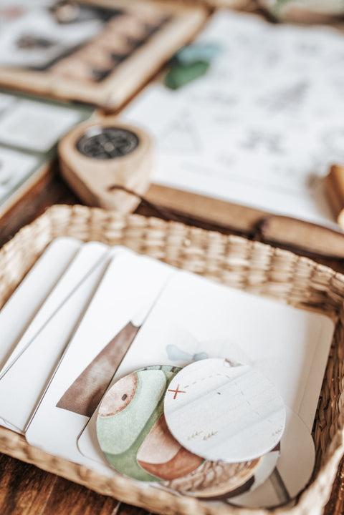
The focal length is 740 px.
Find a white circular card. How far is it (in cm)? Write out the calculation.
Pixel: (224, 411)
Edges: (167, 393), (283, 428)
Size in pixels = √((283 - 167)² + (428 - 393)²) = 121 px
Real size ≈ 5.1 cm
Distance from the camera = focal length × real size / size in pixels = 740 × 5.1 / 121 = 31.2 cm
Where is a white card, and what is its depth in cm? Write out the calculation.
Pixel: (233, 338)
Edges: (130, 349), (330, 338)
Size in pixels = √((330 - 130)² + (349 - 338)²) = 200 px
Real size ≈ 9.6 cm
Distance from the camera = focal length × real size / size in pixels = 740 × 9.6 / 200 = 35.5 cm
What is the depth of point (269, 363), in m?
0.345
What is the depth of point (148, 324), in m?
0.355
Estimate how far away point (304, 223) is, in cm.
41.7
